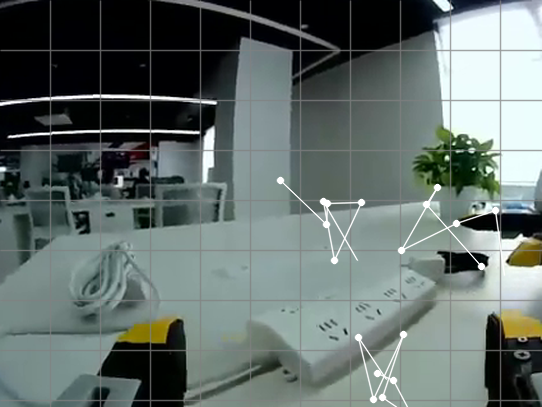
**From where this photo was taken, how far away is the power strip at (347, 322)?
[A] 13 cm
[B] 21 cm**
B

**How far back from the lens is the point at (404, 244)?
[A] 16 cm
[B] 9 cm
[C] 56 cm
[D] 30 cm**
C

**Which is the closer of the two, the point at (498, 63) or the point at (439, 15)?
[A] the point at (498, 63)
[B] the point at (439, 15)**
A

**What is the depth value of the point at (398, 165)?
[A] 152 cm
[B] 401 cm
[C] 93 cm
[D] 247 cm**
D

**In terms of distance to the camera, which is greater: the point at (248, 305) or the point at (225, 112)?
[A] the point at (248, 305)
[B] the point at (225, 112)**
B

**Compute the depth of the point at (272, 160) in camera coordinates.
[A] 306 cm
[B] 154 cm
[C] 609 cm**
A

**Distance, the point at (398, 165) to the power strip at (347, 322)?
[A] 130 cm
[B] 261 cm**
B

